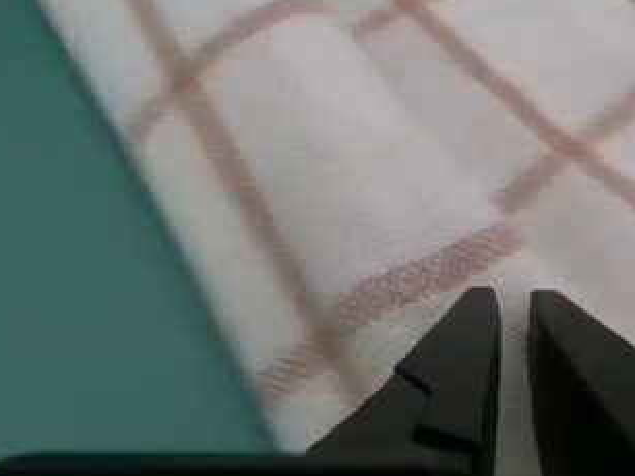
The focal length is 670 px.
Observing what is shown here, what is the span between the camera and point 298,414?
12.9 cm

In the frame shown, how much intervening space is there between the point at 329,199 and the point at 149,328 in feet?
0.156

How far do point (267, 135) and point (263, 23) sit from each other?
0.030 m

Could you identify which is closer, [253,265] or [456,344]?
[456,344]

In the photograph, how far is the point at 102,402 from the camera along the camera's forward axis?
14.5cm

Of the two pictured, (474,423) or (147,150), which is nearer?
(474,423)

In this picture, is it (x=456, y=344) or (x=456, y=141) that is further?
(x=456, y=141)

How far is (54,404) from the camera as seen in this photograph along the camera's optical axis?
146mm

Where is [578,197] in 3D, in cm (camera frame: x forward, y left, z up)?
(14.2, -5.8, 0.9)

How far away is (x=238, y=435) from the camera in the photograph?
13.6 centimetres

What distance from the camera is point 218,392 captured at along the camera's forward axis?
0.464 ft

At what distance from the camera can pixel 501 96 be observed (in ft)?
0.516

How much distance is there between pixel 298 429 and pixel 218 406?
20mm

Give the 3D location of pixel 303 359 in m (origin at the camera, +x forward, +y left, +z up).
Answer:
(0.132, 0.002, -0.023)

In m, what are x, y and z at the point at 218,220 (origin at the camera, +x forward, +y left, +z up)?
(0.149, 0.020, 0.004)

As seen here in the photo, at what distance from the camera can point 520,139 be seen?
0.496 ft

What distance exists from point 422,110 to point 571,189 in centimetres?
4.1

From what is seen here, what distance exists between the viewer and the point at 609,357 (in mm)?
73

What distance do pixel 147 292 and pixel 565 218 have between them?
9.3 cm

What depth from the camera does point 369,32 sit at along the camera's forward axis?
0.564ft

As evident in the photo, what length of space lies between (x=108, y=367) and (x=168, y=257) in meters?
0.026
